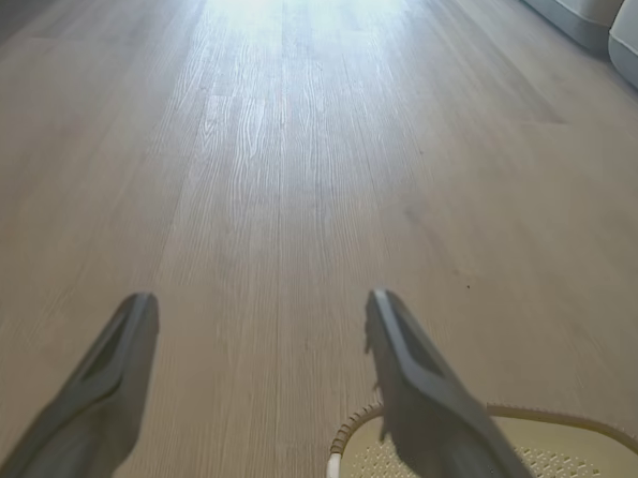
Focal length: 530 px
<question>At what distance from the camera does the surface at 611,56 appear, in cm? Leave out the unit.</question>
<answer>164.5</answer>
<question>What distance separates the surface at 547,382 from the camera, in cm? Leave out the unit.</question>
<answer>71.9</answer>
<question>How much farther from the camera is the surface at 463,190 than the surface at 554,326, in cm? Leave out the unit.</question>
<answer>26.9</answer>
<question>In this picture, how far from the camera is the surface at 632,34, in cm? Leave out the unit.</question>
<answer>154.2</answer>
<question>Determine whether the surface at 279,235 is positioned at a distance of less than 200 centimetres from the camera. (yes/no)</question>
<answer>Yes.</answer>
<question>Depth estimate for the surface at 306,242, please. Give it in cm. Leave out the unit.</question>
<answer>88.9</answer>
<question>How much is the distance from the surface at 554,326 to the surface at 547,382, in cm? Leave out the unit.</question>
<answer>11.3</answer>
